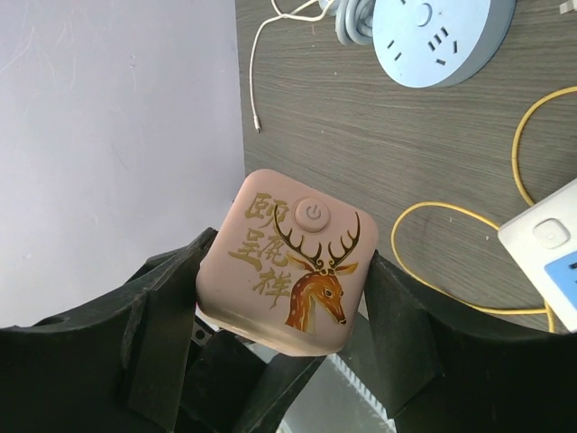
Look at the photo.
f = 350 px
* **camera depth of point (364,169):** 39 centimeters.
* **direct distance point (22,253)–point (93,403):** 72 centimeters.
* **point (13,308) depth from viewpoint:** 66 centimeters.
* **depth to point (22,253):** 63 centimeters.
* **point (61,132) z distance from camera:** 59 centimeters.
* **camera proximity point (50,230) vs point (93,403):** Point (93,403).
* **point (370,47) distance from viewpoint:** 34 centimeters.
